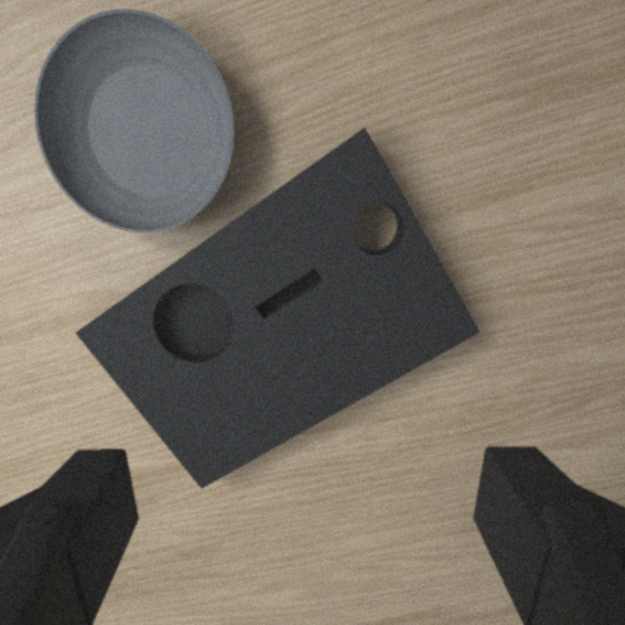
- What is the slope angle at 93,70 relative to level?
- Roughly 33 deg
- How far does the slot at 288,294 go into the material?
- Roughly 0.011 metres
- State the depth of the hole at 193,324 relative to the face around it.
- Roughly 0.012 metres
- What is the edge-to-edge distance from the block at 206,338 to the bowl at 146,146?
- Roughly 0.012 metres
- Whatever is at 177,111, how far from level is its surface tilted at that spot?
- Roughly 0 deg
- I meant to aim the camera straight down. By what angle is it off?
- Roughly 13 deg
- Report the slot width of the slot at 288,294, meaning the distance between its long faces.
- Roughly 0.008 metres
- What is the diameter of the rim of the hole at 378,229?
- Roughly 0.024 metres
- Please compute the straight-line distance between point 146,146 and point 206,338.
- Roughly 0.101 metres
